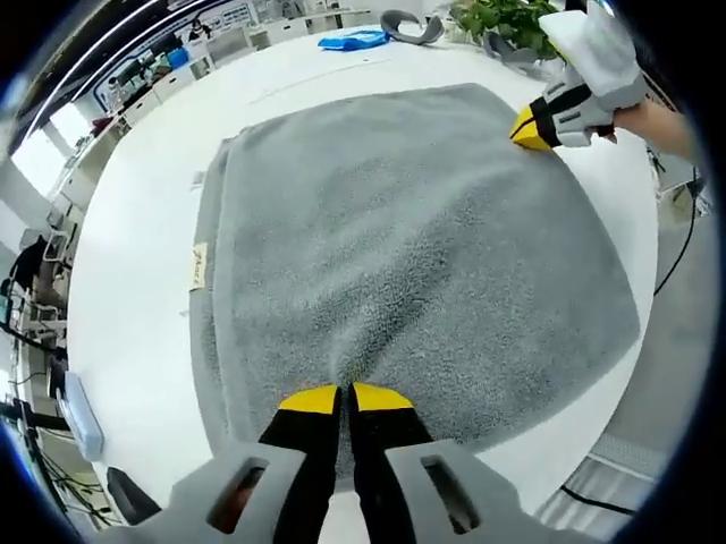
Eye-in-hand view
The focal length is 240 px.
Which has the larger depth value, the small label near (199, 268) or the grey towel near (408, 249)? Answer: the small label
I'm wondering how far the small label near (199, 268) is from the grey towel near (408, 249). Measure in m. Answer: 0.153 m
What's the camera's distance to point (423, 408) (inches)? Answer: 4.0 in
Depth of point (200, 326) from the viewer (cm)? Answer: 13.6 cm
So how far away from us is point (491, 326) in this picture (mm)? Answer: 112 mm
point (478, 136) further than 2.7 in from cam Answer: yes
